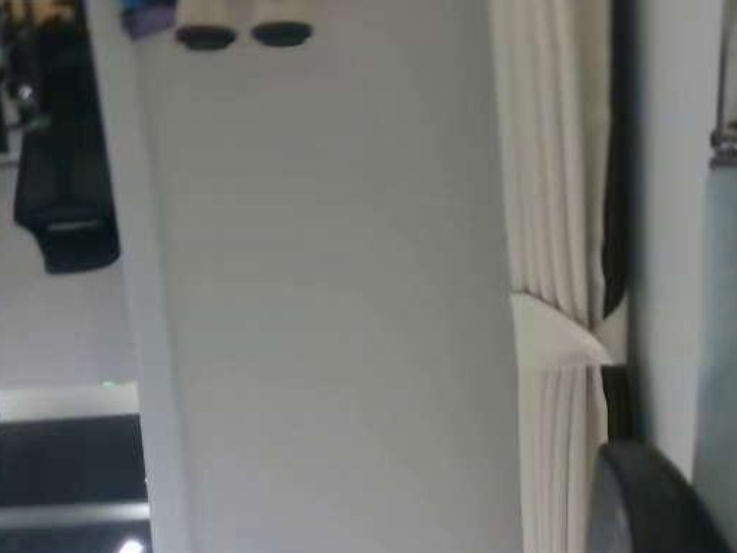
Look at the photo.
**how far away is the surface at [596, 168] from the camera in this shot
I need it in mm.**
That's 1225 millimeters.

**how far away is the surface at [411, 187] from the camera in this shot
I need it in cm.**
The depth is 148.2 centimeters.

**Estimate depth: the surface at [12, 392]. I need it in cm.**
Maybe 619.7 centimeters.

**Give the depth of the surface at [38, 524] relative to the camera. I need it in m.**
It's 6.069 meters away.

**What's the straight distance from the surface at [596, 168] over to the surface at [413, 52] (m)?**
About 0.399 meters apart.

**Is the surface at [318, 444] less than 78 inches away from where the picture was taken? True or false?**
true

